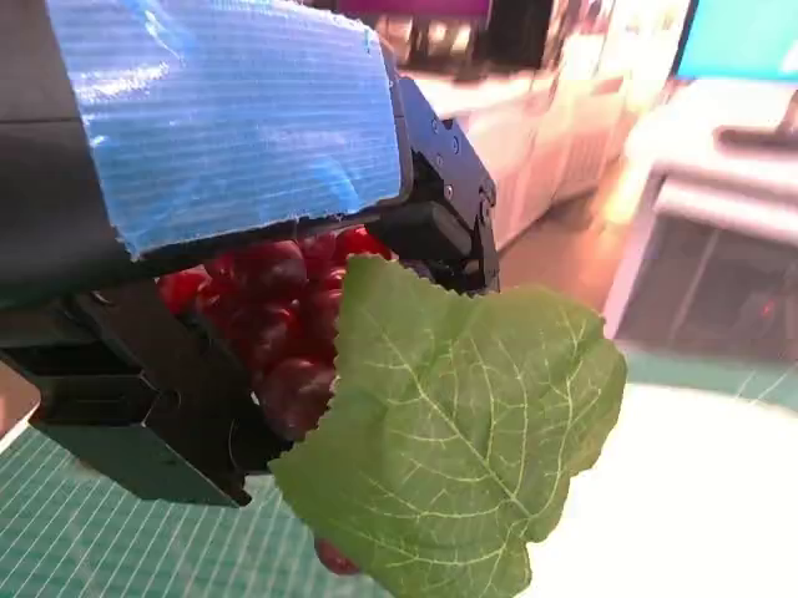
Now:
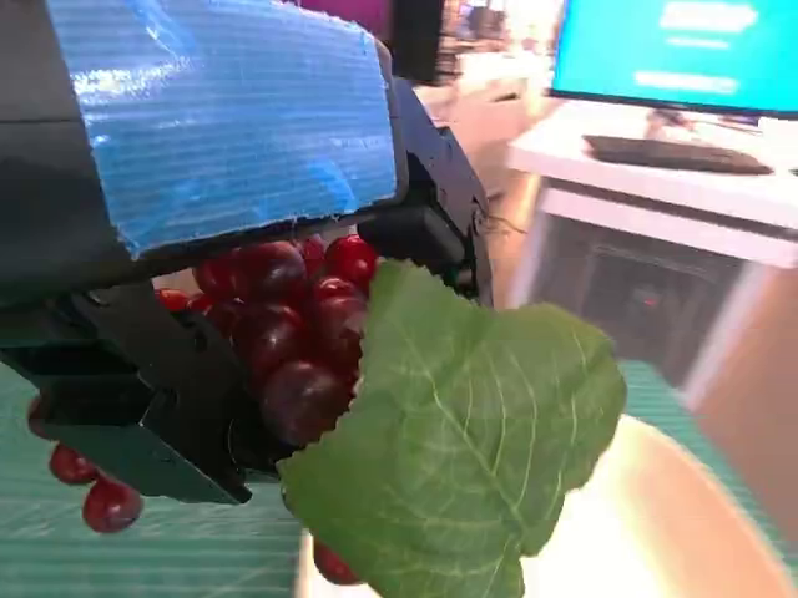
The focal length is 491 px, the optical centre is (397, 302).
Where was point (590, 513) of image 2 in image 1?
[769, 542]
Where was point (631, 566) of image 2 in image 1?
out of view
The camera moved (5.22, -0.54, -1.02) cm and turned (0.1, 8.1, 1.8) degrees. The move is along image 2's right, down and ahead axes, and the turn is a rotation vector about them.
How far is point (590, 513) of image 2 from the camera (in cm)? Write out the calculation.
In image 1: (769, 542)
Lens distortion: small
Corrected for the turn = (769, 542) rotated by (-0.1, -8.1, -1.8) degrees = (676, 512)
Disparity in x = 676 - 590 = 86 px
Pixels from centre = 676 - 397 = 279 px
Depth = (focal length * move right - pixels from centre * move ahead) / disparity = (491 * 5.22 - 279 * (-1.02)) / 86 = (2563.02 - (-284.58)) / 86 = 2847.6 / 86 = 33.1 cm
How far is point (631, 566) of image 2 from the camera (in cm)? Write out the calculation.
In image 1: out of view, so can't triangulate
Depth by eye ~ 29.0 cm
